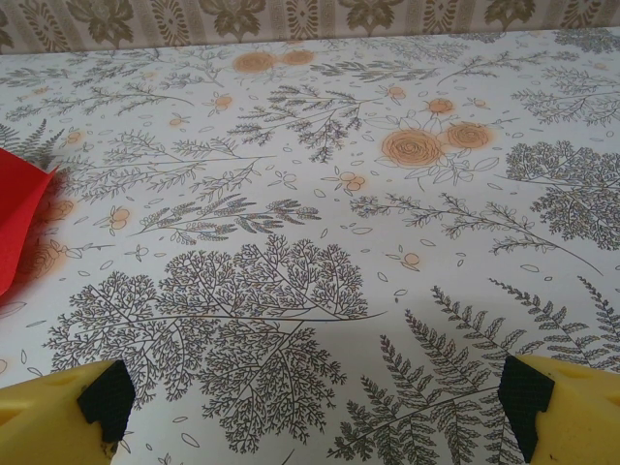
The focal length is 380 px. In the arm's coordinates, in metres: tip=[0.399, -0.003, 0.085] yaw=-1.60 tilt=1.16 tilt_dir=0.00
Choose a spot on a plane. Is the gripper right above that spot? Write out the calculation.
Plane: at (19, 228)
Going straight down, the gripper lands at: (328, 444)
Error right in the image ≈ -0.174 m
Error up in the image ≈ 0.113 m
Image right, in the arm's axes = (cos(yaw), sin(yaw)) = (cos(-1.60), sin(-1.60)) = (-0.029, -1.000)
Image up, in the arm's axes = (-sin(yaw), cos(yaw)) = (1.000, -0.029)
Move = error right × image right + error up × image up = -0.174 × (-0.029, -1.000) + 0.113 × (1.000, -0.029) = (0.118, 0.171) m
Target = tip + move = (0.399, -0.003) + (0.118, 0.171) = (0.517, 0.168) m
Length of the move = √(0.118² + 0.171²) = 0.208 m
Lined up (within 0.02 m)? 0.208 ≥ 0.02, so no
